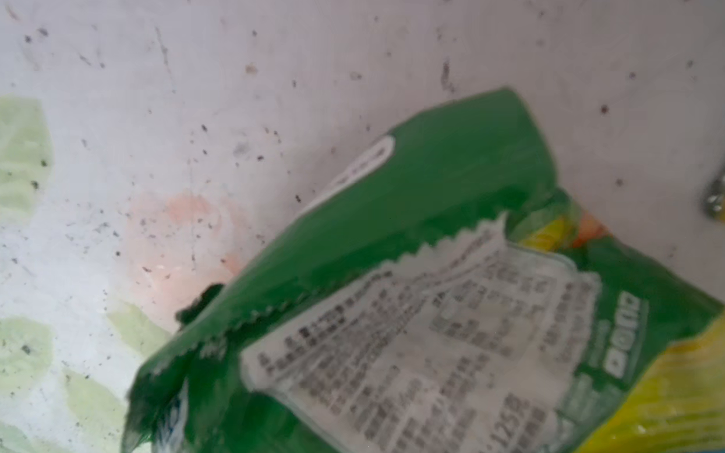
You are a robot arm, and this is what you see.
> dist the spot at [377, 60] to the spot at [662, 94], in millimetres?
64 mm
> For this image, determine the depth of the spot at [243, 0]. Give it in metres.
0.095 m
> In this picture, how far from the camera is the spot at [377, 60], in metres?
0.096 m
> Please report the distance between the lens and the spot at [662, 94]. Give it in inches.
3.6 in
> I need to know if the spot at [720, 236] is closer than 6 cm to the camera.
No
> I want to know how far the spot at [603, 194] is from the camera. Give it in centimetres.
9.9 cm
